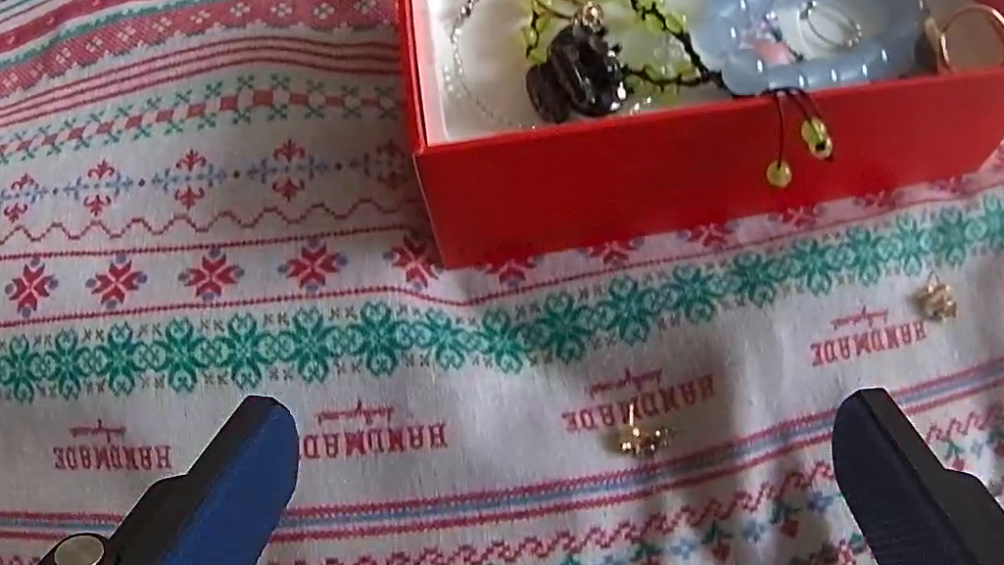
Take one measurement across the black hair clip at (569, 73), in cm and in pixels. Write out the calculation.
Real span ≈ 2.4 cm
Edge pixels: (528, 92), (616, 52)
Span in pixels = √((616 - 528)² + (92 - 52)²) = 97 px
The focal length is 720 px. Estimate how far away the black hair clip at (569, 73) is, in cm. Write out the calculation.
Distance = focal length × real span / span in pixels = 720 × 2.4 / 97 = 17.8 cm
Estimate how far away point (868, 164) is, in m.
0.194
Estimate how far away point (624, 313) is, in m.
0.187
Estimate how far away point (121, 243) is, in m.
0.178
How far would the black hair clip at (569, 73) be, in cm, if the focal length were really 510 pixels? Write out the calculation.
Distance = focal length × real span / span in pixels = 510 × 2.4 / 97 = 12.6 cm
